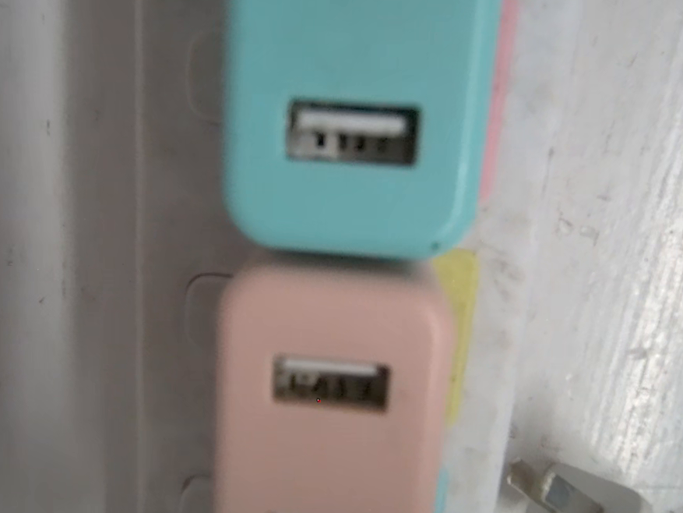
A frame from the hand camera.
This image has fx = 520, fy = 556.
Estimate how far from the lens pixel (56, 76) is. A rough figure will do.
approximately 12 cm
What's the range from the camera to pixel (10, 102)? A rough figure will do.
approximately 13 cm
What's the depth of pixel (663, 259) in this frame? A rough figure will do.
approximately 13 cm
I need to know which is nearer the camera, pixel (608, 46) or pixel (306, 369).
pixel (306, 369)
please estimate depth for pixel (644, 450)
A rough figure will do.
approximately 14 cm
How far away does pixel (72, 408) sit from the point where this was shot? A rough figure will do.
approximately 14 cm
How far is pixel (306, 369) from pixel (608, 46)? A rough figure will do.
approximately 10 cm
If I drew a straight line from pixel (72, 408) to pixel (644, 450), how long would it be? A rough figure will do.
approximately 15 cm
